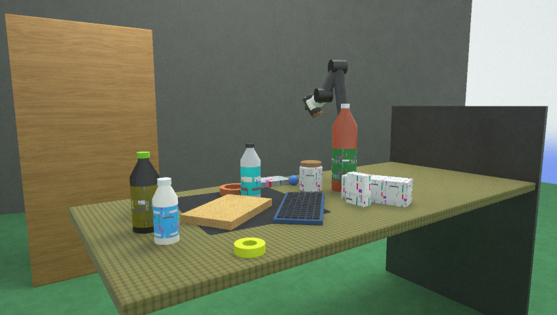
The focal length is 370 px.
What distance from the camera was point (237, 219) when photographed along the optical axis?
94.3cm

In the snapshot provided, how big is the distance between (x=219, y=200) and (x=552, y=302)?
1711mm

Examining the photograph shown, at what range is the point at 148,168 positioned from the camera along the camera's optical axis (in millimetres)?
893

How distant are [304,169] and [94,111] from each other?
1.315 metres

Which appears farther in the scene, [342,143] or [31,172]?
[31,172]

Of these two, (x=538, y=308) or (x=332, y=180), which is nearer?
(x=332, y=180)

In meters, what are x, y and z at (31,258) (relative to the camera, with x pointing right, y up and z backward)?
(-1.266, -0.516, -1.898)

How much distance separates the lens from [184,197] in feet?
4.105

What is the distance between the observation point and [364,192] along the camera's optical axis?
1.115 metres

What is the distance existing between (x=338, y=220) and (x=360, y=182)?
0.182m

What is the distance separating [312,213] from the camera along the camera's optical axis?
3.308ft

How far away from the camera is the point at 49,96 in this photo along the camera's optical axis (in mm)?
1865

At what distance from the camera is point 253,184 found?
1203 mm

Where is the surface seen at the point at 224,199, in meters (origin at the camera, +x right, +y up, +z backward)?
(-0.164, -0.128, -1.124)

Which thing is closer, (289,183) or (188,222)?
(188,222)

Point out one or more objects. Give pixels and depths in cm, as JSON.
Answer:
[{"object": "bottle", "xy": [250, 172], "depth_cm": 119.6}]

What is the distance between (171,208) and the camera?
2.689 feet

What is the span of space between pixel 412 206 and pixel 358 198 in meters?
0.163
